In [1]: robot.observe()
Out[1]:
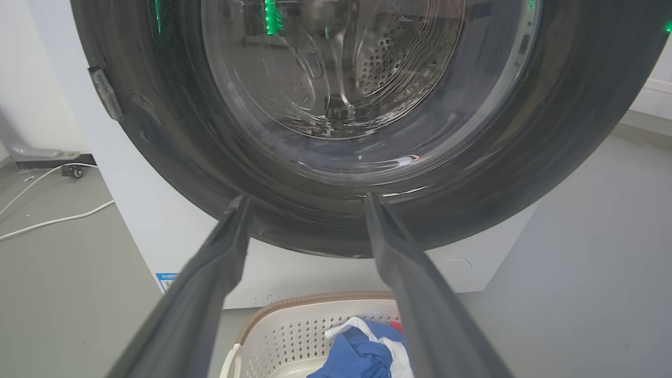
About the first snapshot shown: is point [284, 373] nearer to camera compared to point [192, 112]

no

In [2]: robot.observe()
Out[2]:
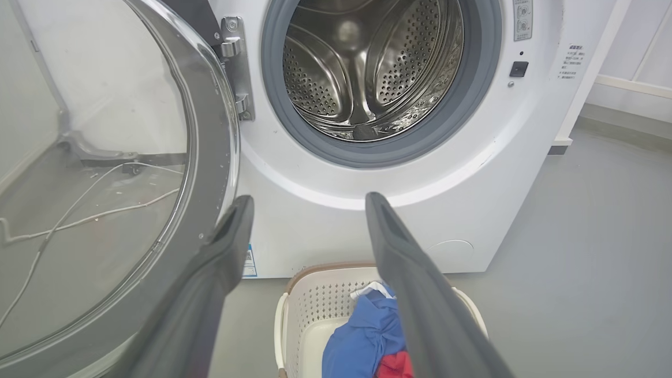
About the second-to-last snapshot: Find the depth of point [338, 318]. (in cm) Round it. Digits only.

44

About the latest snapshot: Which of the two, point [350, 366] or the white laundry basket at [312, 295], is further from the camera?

white laundry basket at [312, 295]

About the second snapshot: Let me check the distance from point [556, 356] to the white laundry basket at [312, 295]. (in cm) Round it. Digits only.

49

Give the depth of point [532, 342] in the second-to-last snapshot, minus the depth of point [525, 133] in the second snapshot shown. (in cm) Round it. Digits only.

7

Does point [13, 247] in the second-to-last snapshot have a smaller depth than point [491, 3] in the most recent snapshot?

no

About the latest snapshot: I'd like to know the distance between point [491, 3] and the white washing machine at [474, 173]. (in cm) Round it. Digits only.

26

